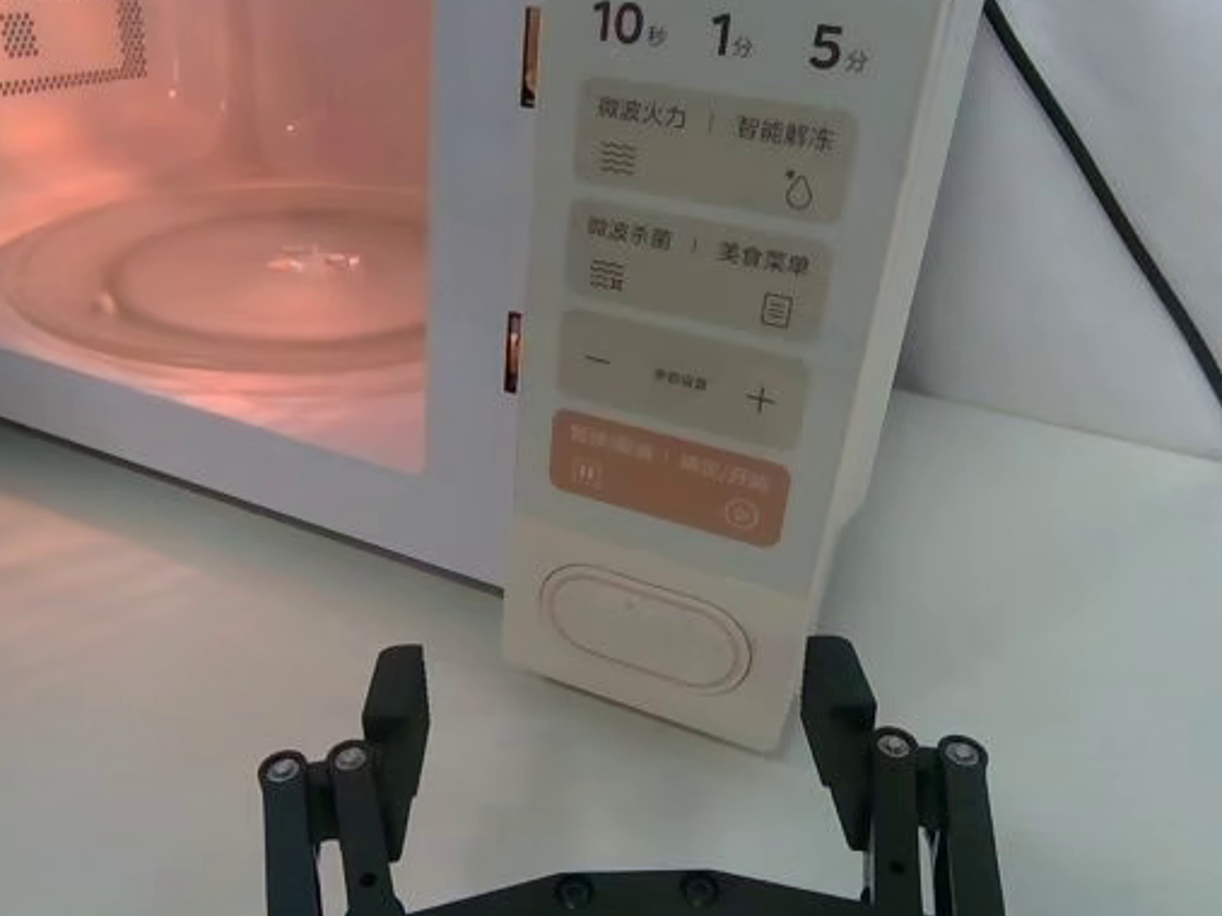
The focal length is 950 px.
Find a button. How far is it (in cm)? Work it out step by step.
Position in the image: (644, 630)
Opposite edges: (543, 590), (749, 666)
Span in the image = sqrt((749 - 543)^2 + (666 - 590)^2) = 220 px
Physical span ≈ 5.8 cm
Distance from the camera = focal length * physical span / span in the image = 950 * 5.8 / 220 = 25.0 cm
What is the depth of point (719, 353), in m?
0.214
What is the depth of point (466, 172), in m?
0.227
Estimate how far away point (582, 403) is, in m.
0.233
